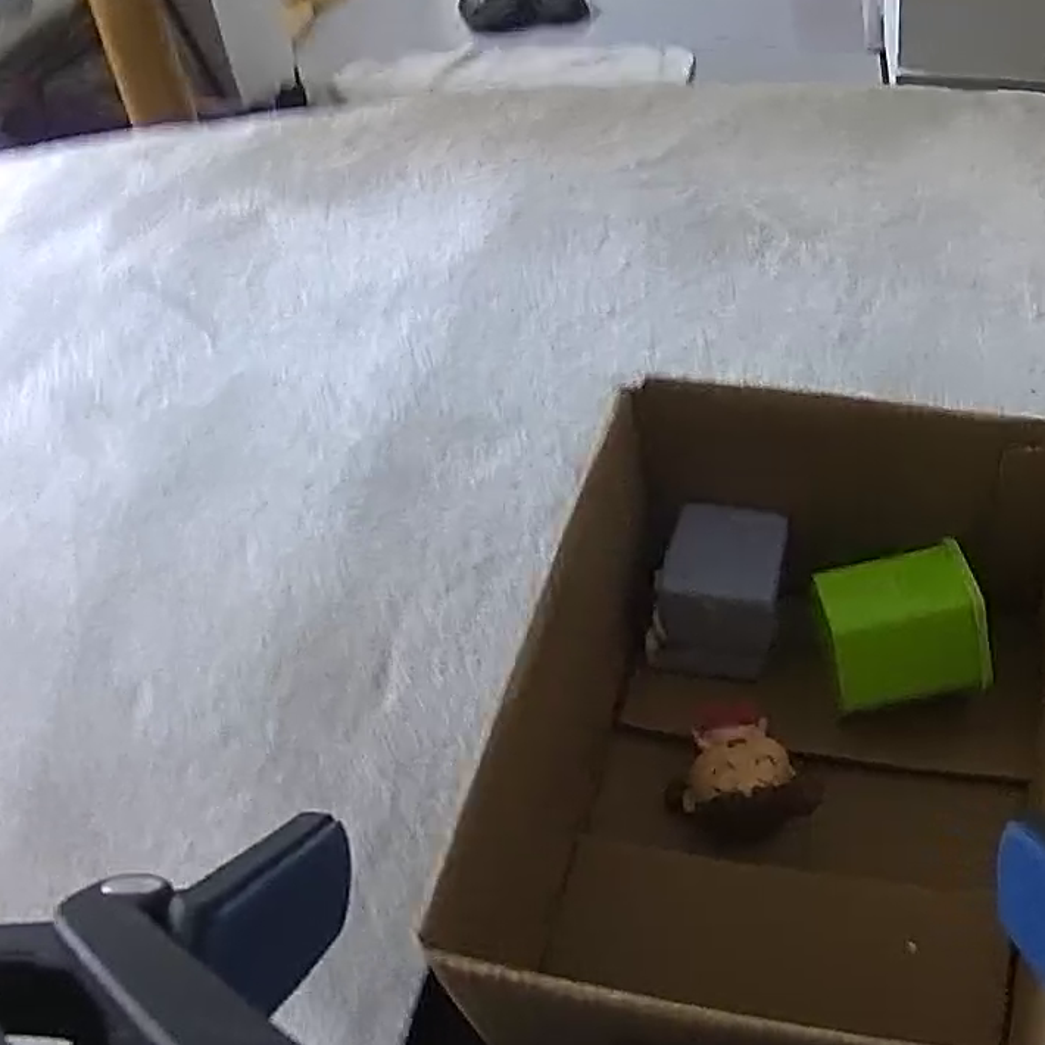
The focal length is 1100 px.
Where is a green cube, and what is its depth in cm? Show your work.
Location: (900, 621)
Endpoints: (826, 647), (985, 609)
Span in the image = √((985 − 826)² + (647 − 609)²) = 163 px
True span ≈ 5.0 cm
Distance from the camera = focal length × true span / span in the image = 1100 × 5.0 / 163 = 33.7 cm
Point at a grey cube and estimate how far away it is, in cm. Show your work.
Location: (720, 574)
Endpoints: (704, 674), (728, 507)
Span in the image = √((728 − 704)² + (674 − 507)²) = 169 px
True span ≈ 5.6 cm
Distance from the camera = focal length × true span / span in the image = 1100 × 5.6 / 169 = 36.4 cm
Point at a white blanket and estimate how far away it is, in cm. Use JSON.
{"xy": [16, 529], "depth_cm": 47.5}
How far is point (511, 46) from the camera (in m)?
1.867
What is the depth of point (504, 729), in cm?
26.7
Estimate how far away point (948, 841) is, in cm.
32.7
